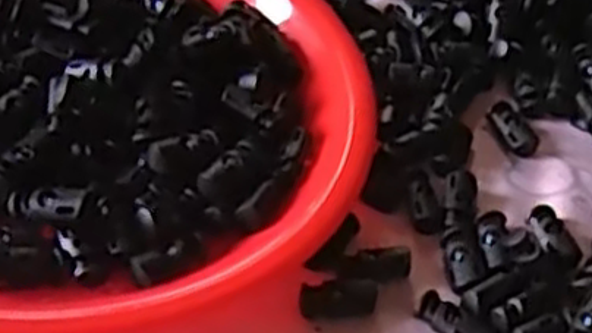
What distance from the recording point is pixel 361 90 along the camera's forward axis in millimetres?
419

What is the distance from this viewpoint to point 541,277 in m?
0.362

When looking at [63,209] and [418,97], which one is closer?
[63,209]

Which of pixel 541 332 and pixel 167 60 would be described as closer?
pixel 541 332

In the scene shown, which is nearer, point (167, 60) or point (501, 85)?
point (167, 60)

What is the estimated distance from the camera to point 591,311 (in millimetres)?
342

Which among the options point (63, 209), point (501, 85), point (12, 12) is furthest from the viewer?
point (501, 85)

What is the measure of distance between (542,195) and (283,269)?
12.1 cm

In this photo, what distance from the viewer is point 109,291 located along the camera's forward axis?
0.340 metres

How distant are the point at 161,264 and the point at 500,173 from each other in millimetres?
151

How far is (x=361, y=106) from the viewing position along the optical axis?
41.3cm

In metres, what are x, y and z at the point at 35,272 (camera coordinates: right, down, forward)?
(-0.088, 0.036, 0.335)

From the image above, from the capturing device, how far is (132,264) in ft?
1.126

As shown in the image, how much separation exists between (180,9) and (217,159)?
8.6 centimetres

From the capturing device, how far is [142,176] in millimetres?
367

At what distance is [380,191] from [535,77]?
104 mm

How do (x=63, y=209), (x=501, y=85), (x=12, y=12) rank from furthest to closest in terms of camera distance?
1. (x=501, y=85)
2. (x=12, y=12)
3. (x=63, y=209)

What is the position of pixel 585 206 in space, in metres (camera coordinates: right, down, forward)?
(0.120, 0.016, 0.403)

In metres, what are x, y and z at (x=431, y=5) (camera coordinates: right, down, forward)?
(0.064, -0.077, 0.463)

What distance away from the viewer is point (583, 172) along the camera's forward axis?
0.416 meters

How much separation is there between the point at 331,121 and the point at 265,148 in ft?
0.108

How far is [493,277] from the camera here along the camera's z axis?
14.19 inches

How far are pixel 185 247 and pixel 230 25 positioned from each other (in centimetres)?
11.8
